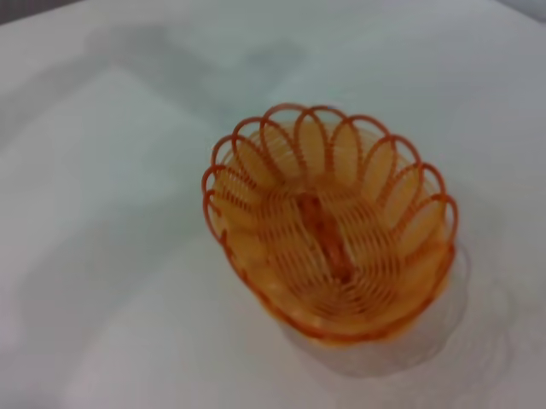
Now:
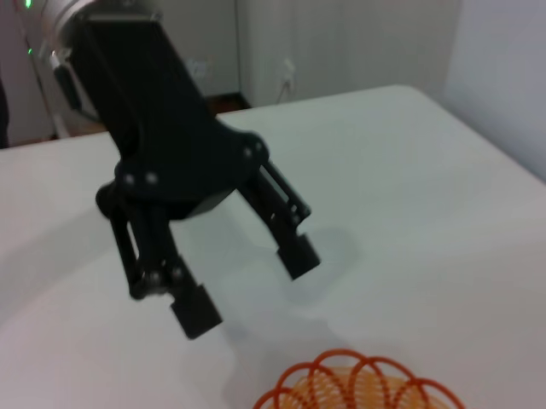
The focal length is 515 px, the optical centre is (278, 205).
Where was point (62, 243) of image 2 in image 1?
[35, 97]
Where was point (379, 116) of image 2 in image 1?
out of view
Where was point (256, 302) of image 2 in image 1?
[217, 115]
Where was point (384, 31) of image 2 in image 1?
out of view
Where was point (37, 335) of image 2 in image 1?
[28, 163]
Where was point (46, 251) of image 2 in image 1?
[21, 105]
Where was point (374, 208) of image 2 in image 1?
[317, 31]
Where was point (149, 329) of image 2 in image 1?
[126, 146]
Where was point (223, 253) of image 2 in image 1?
[183, 84]
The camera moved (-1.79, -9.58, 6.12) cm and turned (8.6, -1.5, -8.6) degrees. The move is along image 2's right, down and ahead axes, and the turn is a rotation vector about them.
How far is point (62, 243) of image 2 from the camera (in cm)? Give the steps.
Match in image 1: (35, 97)
Lens distortion: small
With the camera's turn undone = (35, 97) rotated by (-8.6, 1.5, 8.6) degrees = (69, 144)
Shift in y = 144 - 243 = -99 px
Pixels from centre = 144 - 205 = -61 px
Depth = (focal length × move down - pixels from centre × move ahead) / shift = (515 × (-9.58) - (-61) × 6.12) / (-99) = (-4933.7 - (-373.32)) / (-99) = -4560.38 / (-99) = 46.1 cm
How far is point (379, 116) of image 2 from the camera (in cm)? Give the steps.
Match in image 1: out of view, so can't triangulate
Estimated depth ≈ 67.2 cm
